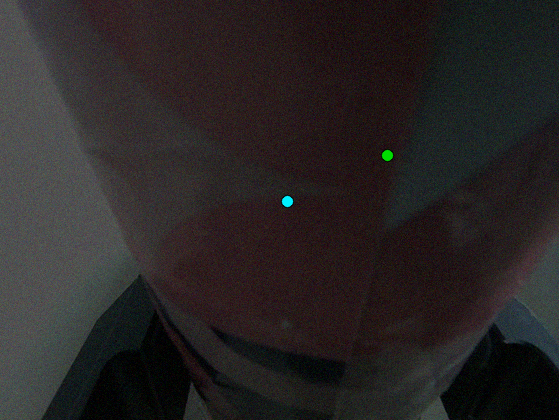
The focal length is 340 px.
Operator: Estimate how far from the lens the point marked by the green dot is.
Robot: Somewhere near 0.042 meters.
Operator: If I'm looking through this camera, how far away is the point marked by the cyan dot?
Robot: Depth: 0.045 meters.
